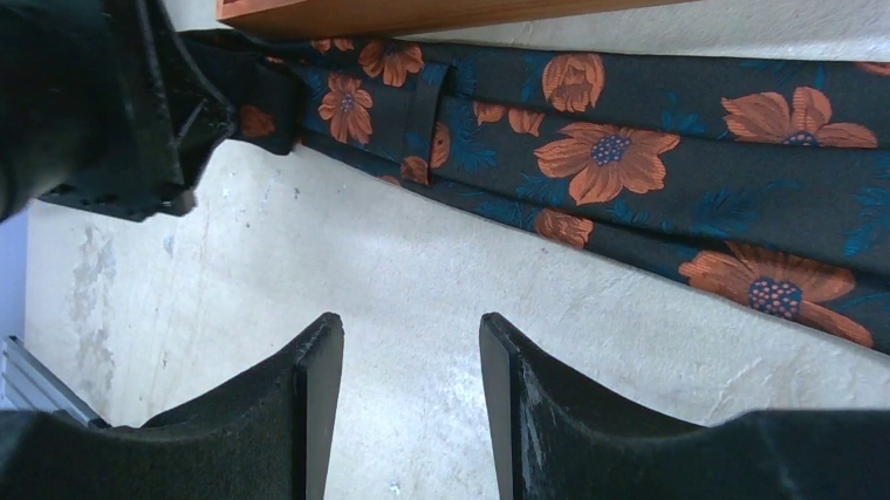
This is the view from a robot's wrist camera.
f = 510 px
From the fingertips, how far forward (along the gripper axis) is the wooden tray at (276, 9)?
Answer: 14.8cm along the approach axis.
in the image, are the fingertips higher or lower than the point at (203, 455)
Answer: The fingertips are higher in the image.
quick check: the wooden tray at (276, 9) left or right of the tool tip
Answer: For the wooden tray at (276, 9), it's left.
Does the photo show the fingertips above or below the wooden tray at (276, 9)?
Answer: The fingertips appear below the wooden tray at (276, 9) in the photo.
